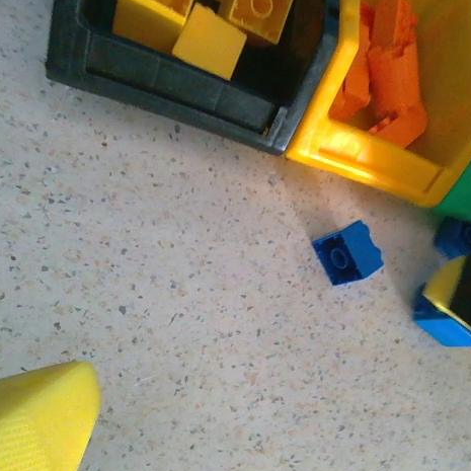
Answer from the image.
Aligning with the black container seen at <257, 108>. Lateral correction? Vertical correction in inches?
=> 0.8 inches to the left; 1.6 inches up
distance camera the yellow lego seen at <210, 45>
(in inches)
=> around 8.2 inches
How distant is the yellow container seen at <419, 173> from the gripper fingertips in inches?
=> around 7.9 inches
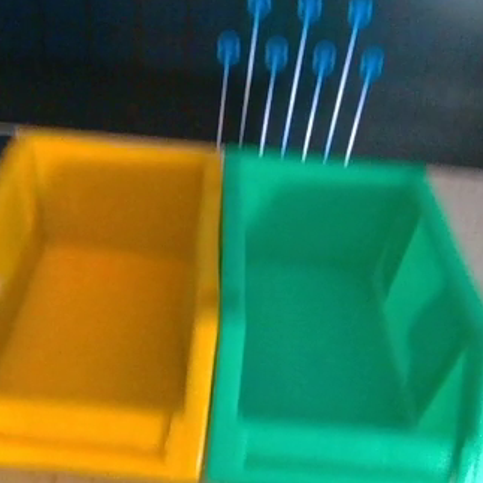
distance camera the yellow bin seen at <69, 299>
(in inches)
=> around 13.7 inches
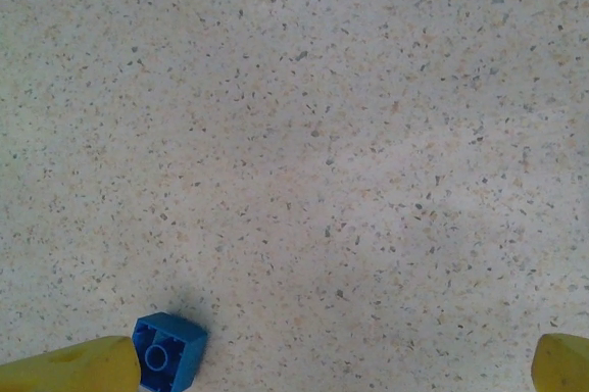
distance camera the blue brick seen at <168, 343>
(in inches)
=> around 7.9 inches
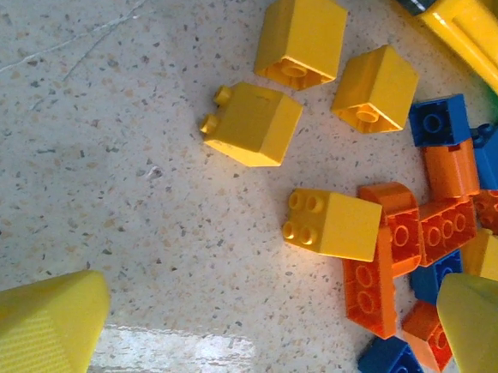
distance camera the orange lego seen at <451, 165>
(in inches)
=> around 9.0 inches
